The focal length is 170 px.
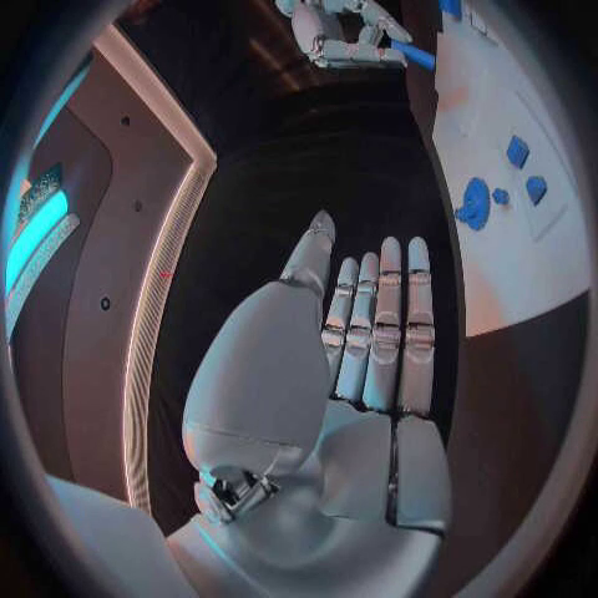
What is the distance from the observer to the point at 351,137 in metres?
0.821

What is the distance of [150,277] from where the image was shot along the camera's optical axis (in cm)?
104.6

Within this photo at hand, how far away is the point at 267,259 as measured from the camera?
82.3cm

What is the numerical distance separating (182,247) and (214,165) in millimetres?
830

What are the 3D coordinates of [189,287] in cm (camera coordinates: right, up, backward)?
(-77.4, 6.3, -103.1)

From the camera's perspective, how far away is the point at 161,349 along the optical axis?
1.009m

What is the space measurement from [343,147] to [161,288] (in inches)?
61.99

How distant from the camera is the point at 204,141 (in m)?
1.332

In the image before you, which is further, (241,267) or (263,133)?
(263,133)

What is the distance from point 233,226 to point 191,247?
47.9 cm

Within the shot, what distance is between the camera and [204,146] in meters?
1.342

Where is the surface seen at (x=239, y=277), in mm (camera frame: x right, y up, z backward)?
(-324, 91, -864)

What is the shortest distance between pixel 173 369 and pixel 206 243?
0.740m

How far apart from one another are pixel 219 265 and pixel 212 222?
0.399 meters

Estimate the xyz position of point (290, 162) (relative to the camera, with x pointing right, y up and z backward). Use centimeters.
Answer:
(-6.3, 71.5, -97.0)

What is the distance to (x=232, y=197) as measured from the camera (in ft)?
3.674

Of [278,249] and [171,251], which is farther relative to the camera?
[171,251]

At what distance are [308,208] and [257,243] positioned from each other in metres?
0.309

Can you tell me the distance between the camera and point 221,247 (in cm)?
99.9

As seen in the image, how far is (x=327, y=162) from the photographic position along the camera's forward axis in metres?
0.851

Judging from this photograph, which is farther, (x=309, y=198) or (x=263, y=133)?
(x=263, y=133)
